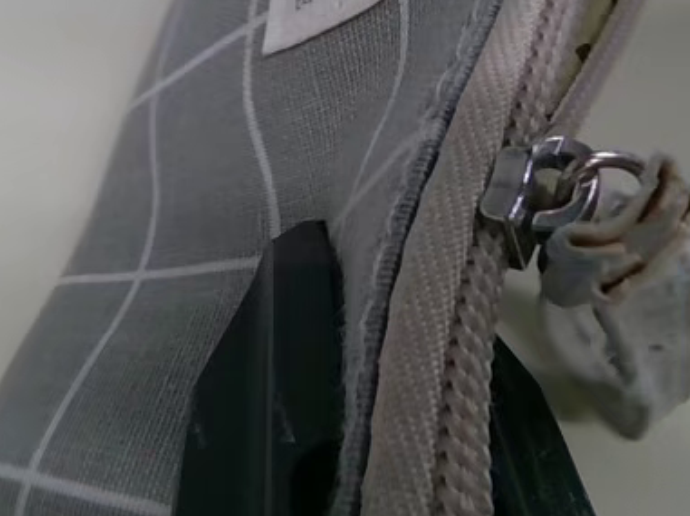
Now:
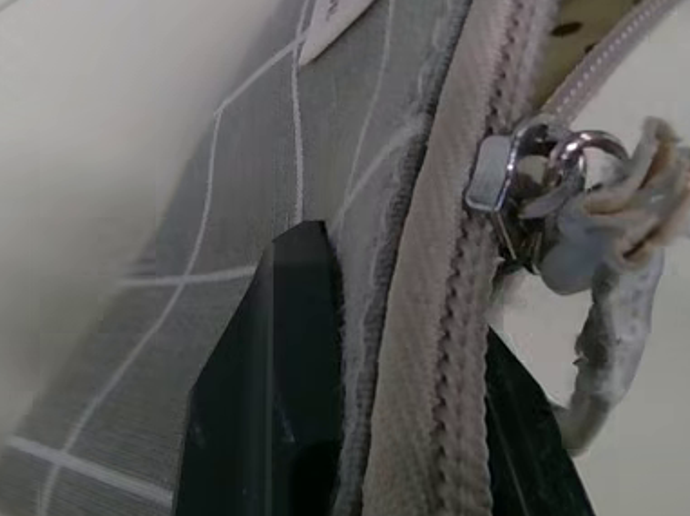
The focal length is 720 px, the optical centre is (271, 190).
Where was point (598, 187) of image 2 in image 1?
on the gripper
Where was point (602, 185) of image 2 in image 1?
on the gripper
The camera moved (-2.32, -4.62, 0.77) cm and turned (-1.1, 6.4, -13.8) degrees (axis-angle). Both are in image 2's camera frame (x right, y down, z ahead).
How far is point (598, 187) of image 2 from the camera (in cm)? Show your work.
In image 1: it moves with the camera, so can't triangulate
Depth ≈ 6.8 cm
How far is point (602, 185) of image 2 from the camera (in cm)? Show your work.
In image 1: it moves with the camera, so can't triangulate
Depth ≈ 6.9 cm
